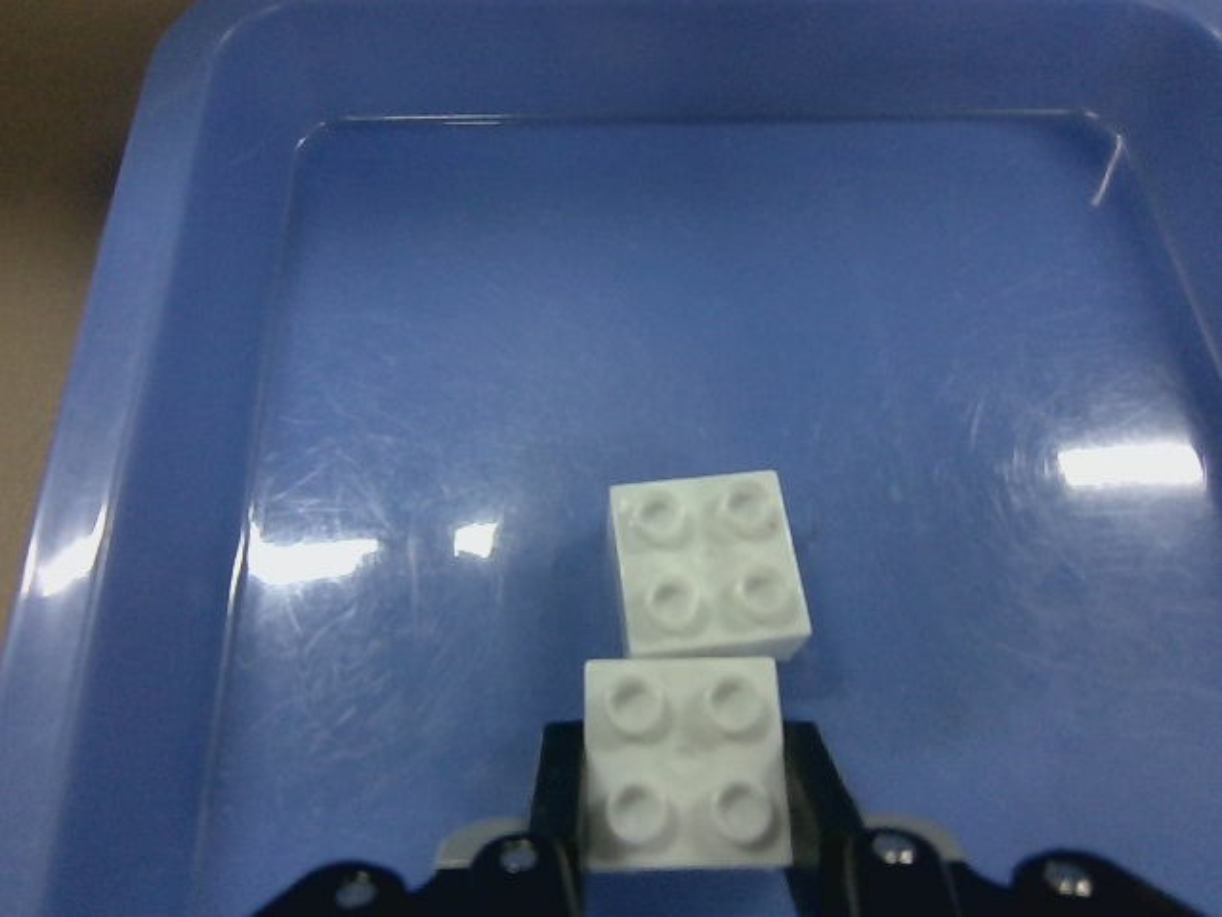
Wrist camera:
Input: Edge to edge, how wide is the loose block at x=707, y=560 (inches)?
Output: 1.3
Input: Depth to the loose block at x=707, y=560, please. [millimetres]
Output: 160
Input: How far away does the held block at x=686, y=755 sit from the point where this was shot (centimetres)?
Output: 14.2
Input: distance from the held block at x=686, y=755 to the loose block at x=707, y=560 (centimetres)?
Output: 3.4
